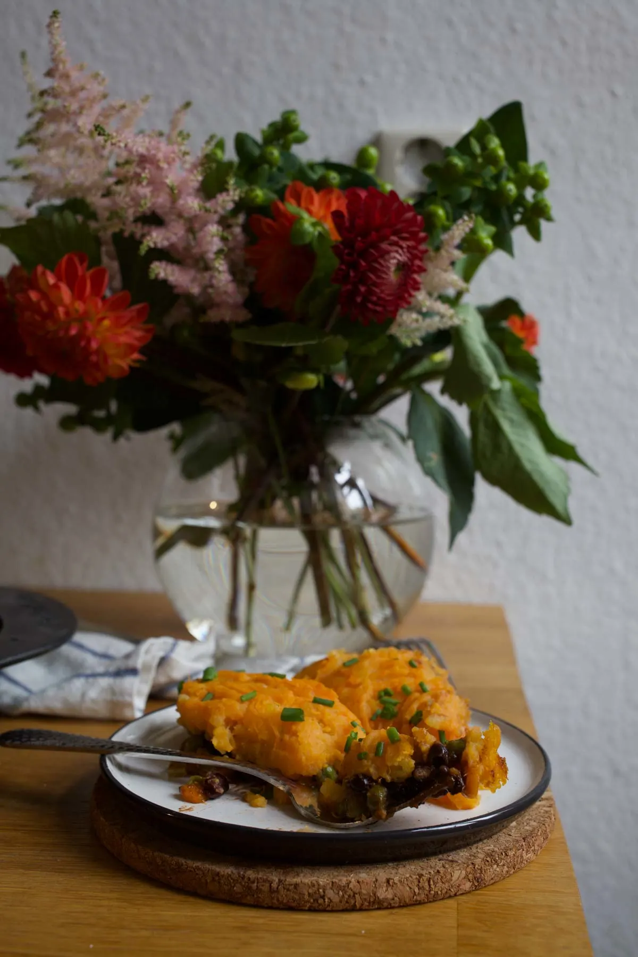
how wide would u say the pink astilbe plume at pixel (134, 182) is
Report lengths in centimetres.
=> roughly 8.3 centimeters
how wide would u say the round glass vase at pixel (295, 546) is
Report lengths in centimetres.
=> roughly 15.7 centimeters
Please compute the straight-line distance between the pink astilbe plume at pixel (134, 182) and the sweet potato shepherd's pie slice at pixel (346, 731). Report lengths in centimetres.
=> roughly 34.5 centimeters
Along whichever side is longest, how long is the sweet potato shepherd's pie slice at pixel (346, 731)? Report lengths in centimetres.
=> roughly 14.5 centimeters
depth check: the round glass vase at pixel (295, 546) vs the sweet potato shepherd's pie slice at pixel (346, 731), which is farther
=> the round glass vase
Okay, and how long is the pink astilbe plume at pixel (134, 182)? Report lengths in centimetres.
=> roughly 18.7 centimeters
Report the point-to-point distance between the black rimmed plate at pixel (308, 836) and the round glass vase at pixel (295, 546). Report lengths in centimetres.
=> roughly 33.2 centimeters
